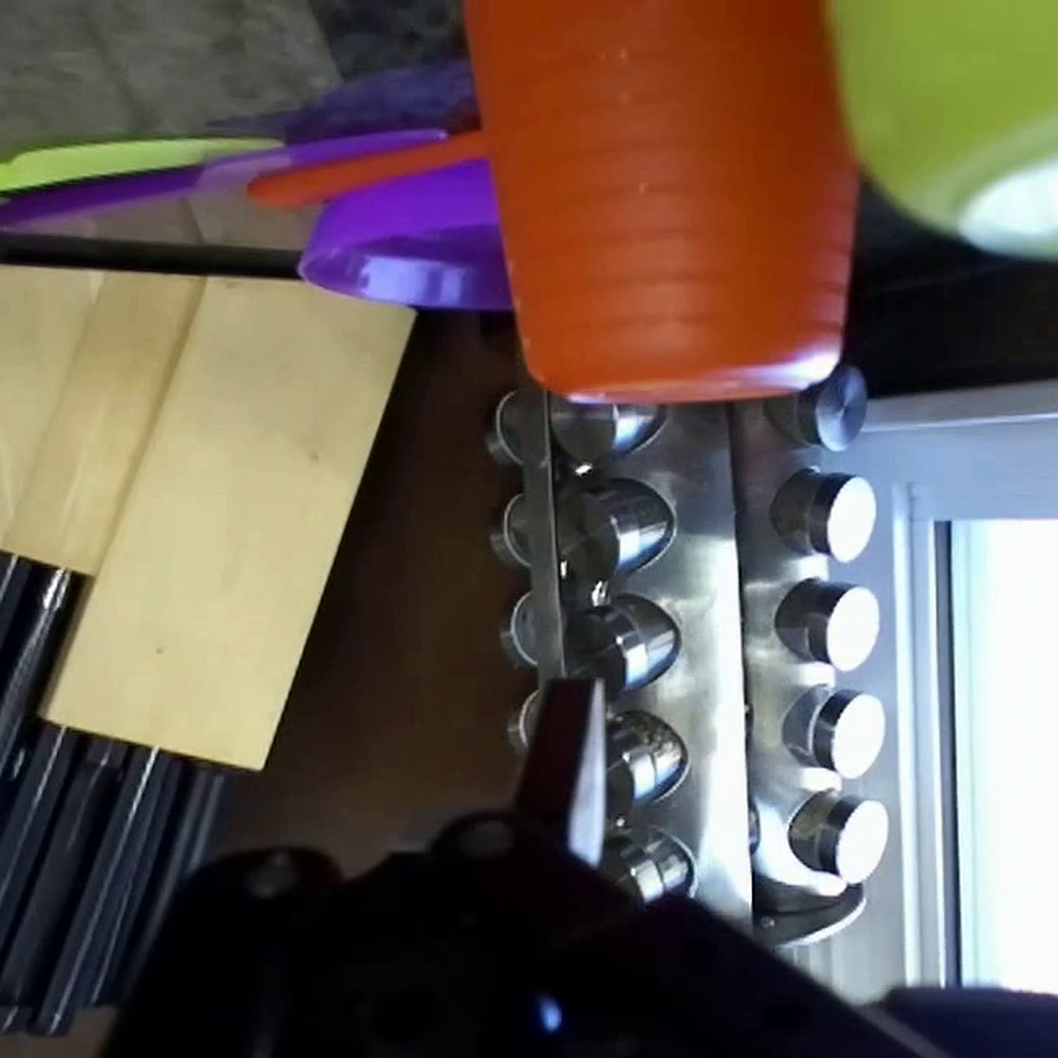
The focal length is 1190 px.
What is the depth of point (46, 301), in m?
0.483
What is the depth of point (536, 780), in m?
0.129
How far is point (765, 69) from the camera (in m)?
0.183
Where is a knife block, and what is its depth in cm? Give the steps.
Location: (166, 396)
Edges: (76, 727), (186, 277)
Span in the image = sqrt((186 - 76)^2 + (727 - 277)^2) = 463 px
True span ≈ 19.5 cm
Depth = focal length * true span / span in the image = 1190 * 19.5 / 463 = 50.1 cm
